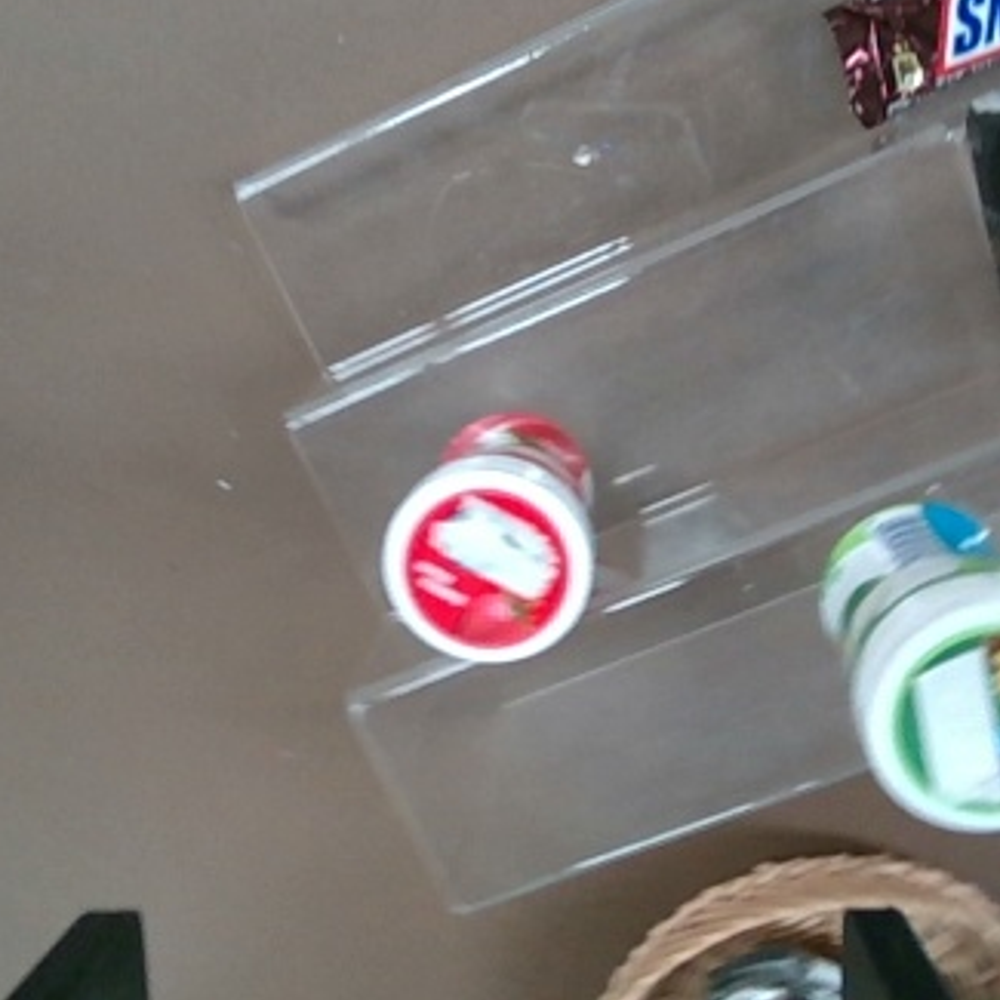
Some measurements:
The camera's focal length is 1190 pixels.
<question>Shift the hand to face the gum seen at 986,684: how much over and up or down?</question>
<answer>The offset is 9.7 cm to the right and 0.4 cm up.</answer>
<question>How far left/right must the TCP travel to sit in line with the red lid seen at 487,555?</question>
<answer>My estimate is 1.4 cm to the left.</answer>
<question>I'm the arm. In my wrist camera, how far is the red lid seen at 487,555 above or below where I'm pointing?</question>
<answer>2.2 cm up in the wrist view.</answer>
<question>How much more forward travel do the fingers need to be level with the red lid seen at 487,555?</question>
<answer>16.1 cm from the fingertips.</answer>
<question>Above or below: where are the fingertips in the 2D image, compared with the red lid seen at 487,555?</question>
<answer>The fingertips appear below the red lid seen at 487,555 in the 2D image.</answer>
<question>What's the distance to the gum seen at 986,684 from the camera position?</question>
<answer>Depth: 25.1 cm.</answer>
